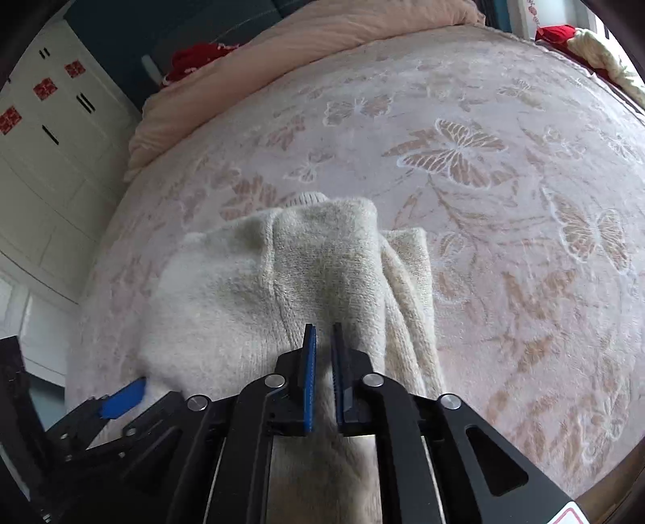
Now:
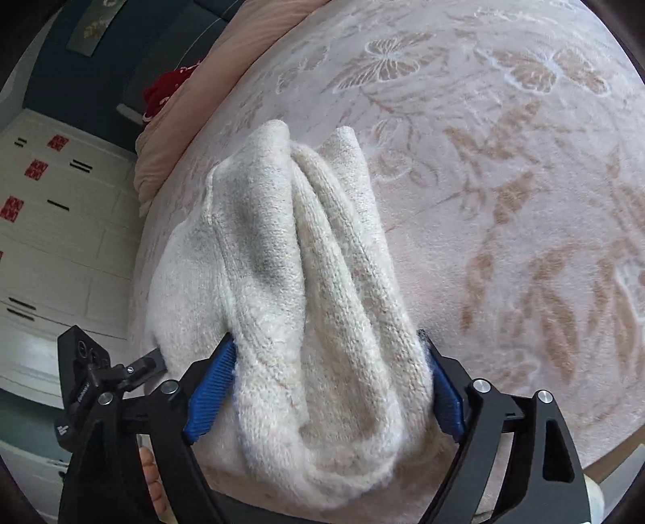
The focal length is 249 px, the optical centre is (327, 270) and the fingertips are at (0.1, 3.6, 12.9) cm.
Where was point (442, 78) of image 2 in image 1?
[510, 210]
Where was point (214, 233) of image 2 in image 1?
[276, 308]
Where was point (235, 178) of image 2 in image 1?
[314, 252]
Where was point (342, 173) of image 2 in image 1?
[416, 288]
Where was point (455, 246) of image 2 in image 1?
[486, 381]
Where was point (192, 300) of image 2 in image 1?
[232, 367]
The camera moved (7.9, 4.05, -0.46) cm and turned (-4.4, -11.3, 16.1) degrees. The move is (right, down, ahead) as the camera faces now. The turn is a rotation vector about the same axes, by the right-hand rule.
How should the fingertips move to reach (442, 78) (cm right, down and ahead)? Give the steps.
Same point in image 1: (510, 210)
Lens distortion: too large to triangulate
Depth by eye ≈ 14.1 cm
Right of the camera ≈ 9.4 cm
Down from the camera ≈ -15.7 cm
From the fingertips = (right, down, depth) - fingertips = (9.4, -15.7, 14.1) - (0.1, 3.6, 12.9) = (9.3, -19.3, 1.2) cm
Between the fingers? no
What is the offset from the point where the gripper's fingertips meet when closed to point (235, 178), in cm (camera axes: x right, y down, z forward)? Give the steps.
Same point in image 1: (314, 252)
Lens distortion: too large to triangulate
Depth by eye ≈ 14.7 cm
Right of the camera ≈ -6.0 cm
Down from the camera ≈ -6.0 cm
From the fingertips = (right, down, depth) - fingertips = (-6.0, -6.0, 14.7) - (0.1, 3.6, 12.9) = (-6.1, -9.6, 1.8) cm
Between the fingers? no
